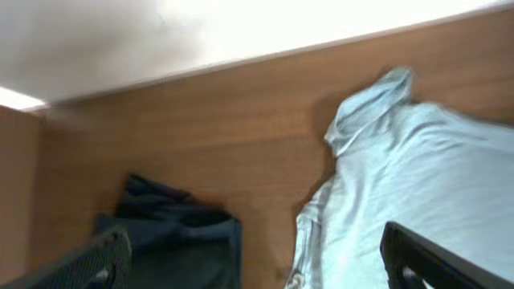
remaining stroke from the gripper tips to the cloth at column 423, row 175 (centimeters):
23.6
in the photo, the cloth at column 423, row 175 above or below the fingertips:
above
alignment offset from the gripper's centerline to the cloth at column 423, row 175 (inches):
right 9.1 / down 4.9
